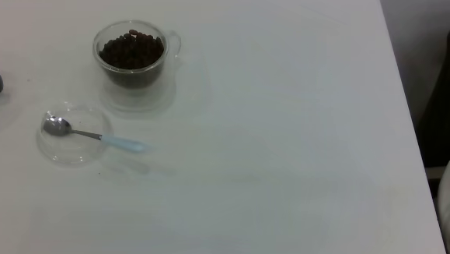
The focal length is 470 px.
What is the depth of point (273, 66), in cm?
63.5
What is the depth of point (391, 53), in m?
0.651
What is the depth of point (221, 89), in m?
0.612
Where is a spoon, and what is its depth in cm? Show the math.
Position in the image: (57, 126)
Opposite edges: (43, 123), (144, 144)
Apparent size = √((144 - 43)² + (144 - 123)²) = 103 px
Actual size ≈ 12.3 cm
Distance from the camera = focal length × actual size / apparent size = 470 × 12.3 / 103 = 56.1 cm
